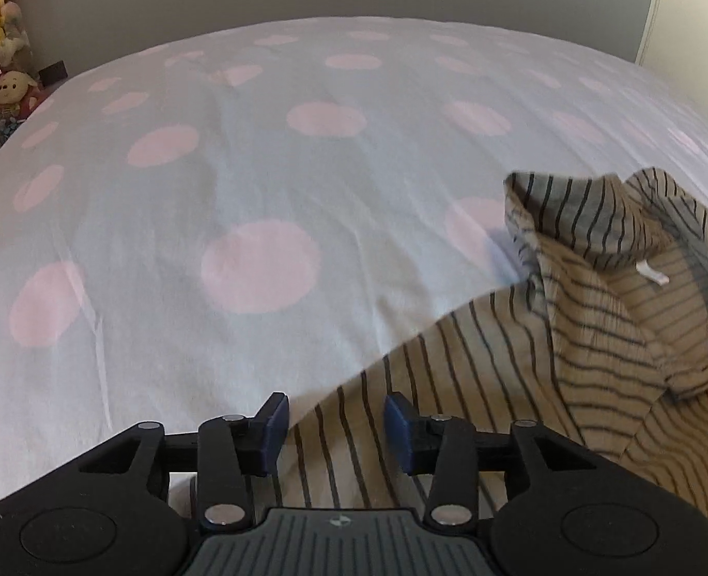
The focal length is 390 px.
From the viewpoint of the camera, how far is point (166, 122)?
1.058 feet

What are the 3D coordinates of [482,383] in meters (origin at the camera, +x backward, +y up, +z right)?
(-0.159, -0.041, 0.057)

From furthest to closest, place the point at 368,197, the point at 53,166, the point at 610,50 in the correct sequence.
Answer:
the point at 610,50, the point at 53,166, the point at 368,197

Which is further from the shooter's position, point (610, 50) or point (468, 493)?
point (610, 50)

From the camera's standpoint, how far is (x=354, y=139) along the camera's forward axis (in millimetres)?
290

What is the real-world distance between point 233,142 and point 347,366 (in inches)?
8.49

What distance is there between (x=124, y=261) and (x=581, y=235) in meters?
0.27

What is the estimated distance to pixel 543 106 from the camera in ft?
1.25

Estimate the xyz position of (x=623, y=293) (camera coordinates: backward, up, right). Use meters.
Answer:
(-0.198, -0.001, 0.168)

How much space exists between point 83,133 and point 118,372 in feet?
1.12

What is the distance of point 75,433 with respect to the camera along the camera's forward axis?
0.14 metres

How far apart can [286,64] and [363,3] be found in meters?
1.05

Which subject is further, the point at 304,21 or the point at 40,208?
the point at 304,21

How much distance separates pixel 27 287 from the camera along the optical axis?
195 millimetres

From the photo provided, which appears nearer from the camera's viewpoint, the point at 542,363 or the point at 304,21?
the point at 542,363

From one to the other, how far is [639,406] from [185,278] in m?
0.25

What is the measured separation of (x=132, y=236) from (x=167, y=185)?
0.05 meters

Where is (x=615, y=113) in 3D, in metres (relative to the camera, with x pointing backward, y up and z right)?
(-0.423, 0.259, 0.379)

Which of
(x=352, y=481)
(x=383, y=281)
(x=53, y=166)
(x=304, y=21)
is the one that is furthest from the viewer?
(x=304, y=21)

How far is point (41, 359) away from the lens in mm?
163

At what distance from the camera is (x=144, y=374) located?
16.2 cm

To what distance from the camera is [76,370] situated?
160 millimetres

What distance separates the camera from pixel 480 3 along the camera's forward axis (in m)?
1.17
